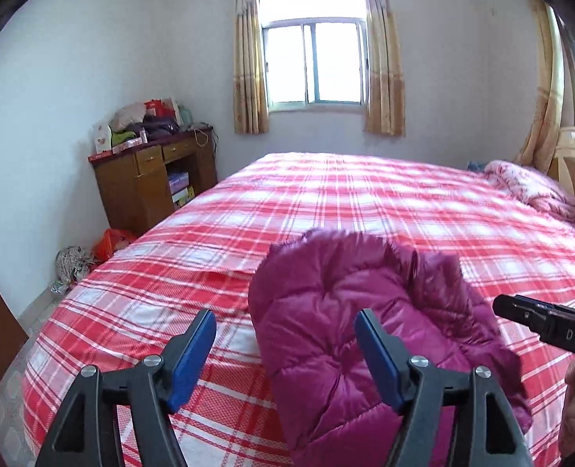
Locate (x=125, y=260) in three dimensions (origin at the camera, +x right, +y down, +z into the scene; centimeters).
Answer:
(-34.7, 5.2, 42.8)

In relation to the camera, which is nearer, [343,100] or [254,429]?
[254,429]

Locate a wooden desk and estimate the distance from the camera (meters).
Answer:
(153, 179), 1.531 meters

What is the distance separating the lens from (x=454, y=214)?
0.600 metres

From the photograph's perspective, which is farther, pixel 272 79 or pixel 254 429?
pixel 272 79

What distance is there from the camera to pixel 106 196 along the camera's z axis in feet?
4.927

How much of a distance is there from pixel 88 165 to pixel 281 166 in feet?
5.053

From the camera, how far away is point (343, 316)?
230mm

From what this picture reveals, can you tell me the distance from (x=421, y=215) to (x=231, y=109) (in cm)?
217.4

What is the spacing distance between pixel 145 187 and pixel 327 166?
123.6 centimetres

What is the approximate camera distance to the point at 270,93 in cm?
211.8

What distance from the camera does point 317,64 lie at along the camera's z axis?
1.881 metres

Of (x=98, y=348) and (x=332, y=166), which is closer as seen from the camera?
(x=98, y=348)

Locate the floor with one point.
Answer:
(10,396)

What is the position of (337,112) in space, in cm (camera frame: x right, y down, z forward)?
(46.4, -113.0, 199.5)

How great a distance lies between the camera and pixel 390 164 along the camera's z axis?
1184 millimetres

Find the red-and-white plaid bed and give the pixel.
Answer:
(360, 199)

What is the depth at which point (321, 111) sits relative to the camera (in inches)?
79.76

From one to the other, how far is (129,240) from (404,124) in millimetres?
2528

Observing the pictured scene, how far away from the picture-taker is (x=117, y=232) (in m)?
1.515

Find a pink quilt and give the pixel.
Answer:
(535, 187)
